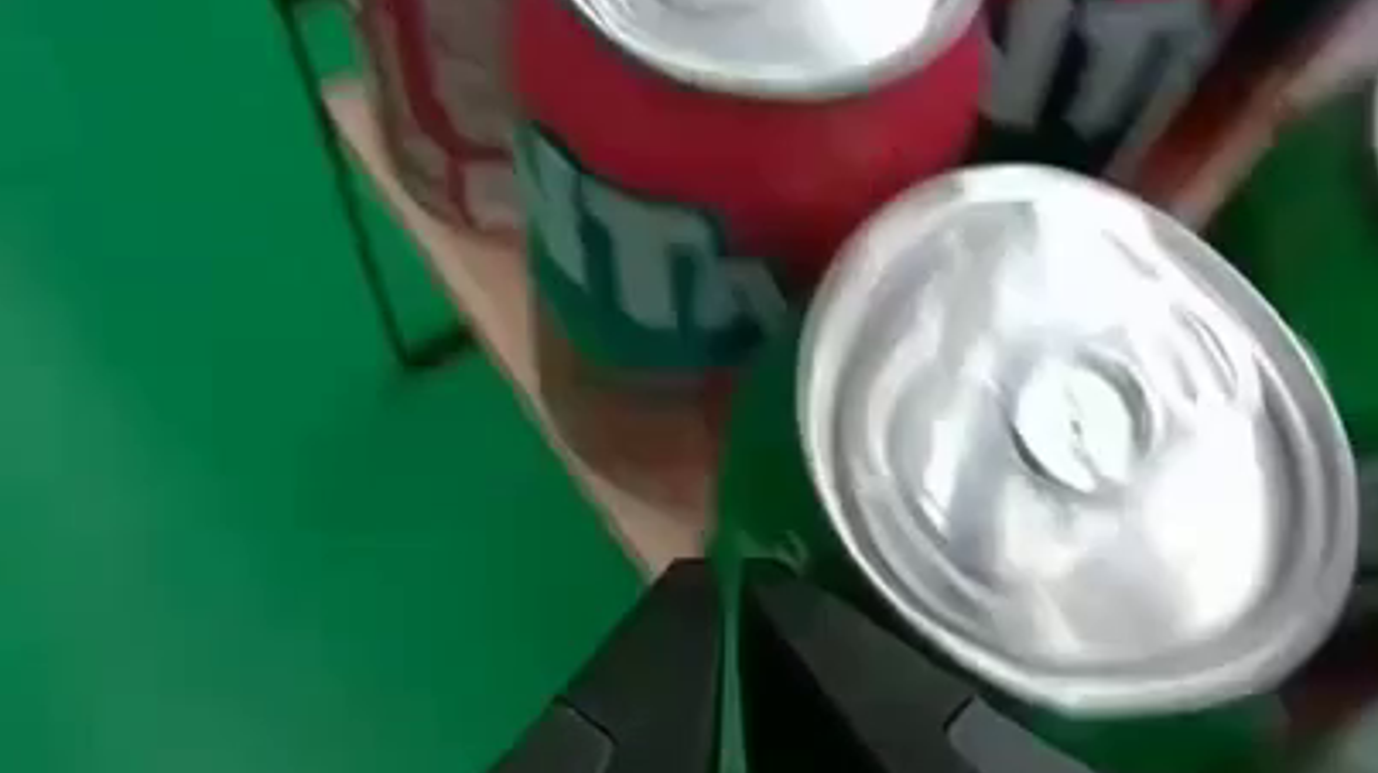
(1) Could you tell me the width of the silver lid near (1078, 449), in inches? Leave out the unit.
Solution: 2.3
